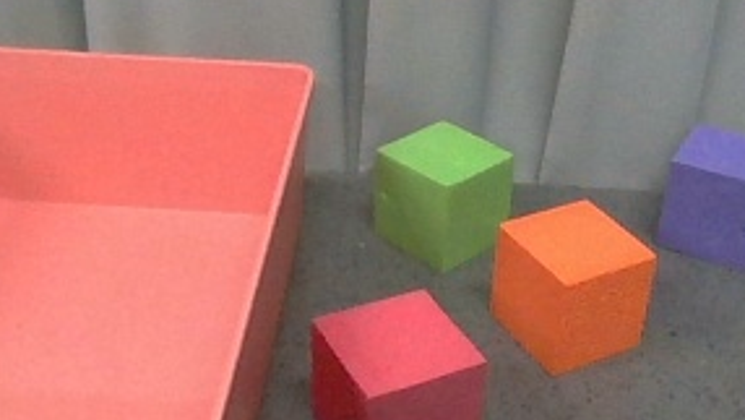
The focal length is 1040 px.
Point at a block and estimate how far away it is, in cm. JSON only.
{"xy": [571, 272], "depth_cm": 52.6}
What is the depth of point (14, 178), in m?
0.66
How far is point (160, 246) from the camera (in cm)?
63.4
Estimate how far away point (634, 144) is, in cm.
70.8
